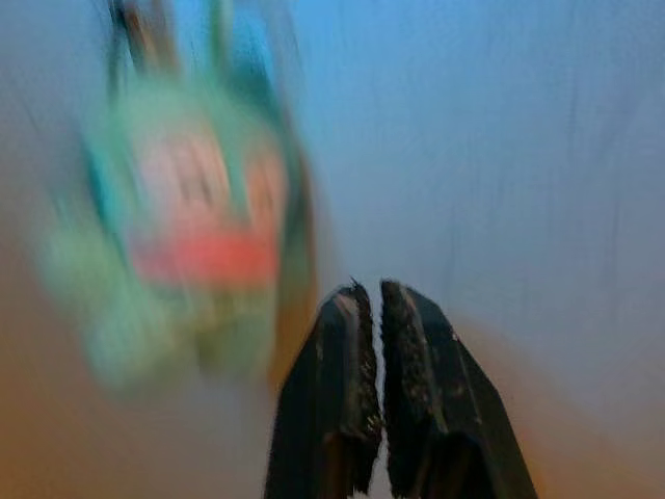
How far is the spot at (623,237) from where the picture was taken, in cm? around 11.2cm
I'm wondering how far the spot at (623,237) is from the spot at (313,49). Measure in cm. around 10.7cm
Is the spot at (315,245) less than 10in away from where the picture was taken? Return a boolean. true
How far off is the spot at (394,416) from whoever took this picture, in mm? around 82mm
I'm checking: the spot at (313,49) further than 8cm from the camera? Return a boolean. true
